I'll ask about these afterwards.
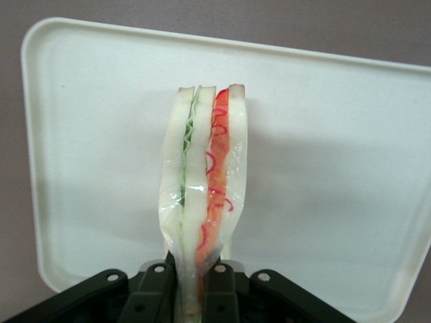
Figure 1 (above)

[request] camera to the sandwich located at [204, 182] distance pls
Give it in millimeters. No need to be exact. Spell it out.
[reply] One hundred twenty-seven millimetres.
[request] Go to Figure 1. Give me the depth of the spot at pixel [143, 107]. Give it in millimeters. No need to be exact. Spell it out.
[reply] Two hundred twenty-seven millimetres.
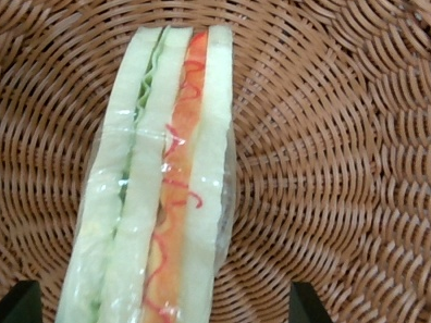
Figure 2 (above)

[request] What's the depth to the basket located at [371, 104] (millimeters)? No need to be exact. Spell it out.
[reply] Two hundred twenty-four millimetres.
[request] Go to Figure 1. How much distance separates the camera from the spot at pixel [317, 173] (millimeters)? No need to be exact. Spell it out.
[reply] Two hundred thirty-nine millimetres.
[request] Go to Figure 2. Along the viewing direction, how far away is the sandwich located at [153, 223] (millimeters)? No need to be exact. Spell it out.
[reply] One hundred forty-five millimetres.
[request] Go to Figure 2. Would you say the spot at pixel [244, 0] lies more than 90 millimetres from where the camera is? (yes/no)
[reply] Yes.
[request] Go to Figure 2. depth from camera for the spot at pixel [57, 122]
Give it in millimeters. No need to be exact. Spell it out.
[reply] Two hundred twenty-three millimetres.
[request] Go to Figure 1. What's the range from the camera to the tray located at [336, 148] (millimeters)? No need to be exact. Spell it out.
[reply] Two hundred thirty-two millimetres.
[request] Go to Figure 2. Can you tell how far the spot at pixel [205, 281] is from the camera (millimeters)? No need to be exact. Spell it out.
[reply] One hundred forty-one millimetres.
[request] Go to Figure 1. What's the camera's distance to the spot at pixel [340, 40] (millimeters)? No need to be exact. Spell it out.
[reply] Two hundred eight millimetres.
